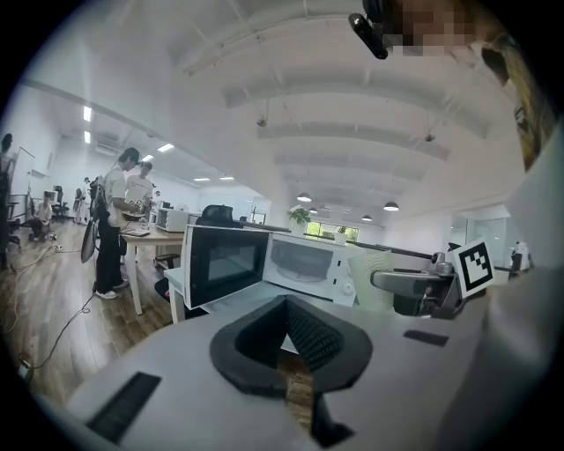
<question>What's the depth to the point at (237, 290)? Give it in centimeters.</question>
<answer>47.1 centimeters.</answer>
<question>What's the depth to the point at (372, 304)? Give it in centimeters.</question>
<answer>17.7 centimeters.</answer>
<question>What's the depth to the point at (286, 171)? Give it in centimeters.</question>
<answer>496.0 centimeters.</answer>
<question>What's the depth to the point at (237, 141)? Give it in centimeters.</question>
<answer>297.0 centimeters.</answer>
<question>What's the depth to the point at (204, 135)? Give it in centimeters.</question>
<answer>210.8 centimeters.</answer>
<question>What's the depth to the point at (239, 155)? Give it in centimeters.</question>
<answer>318.2 centimeters.</answer>
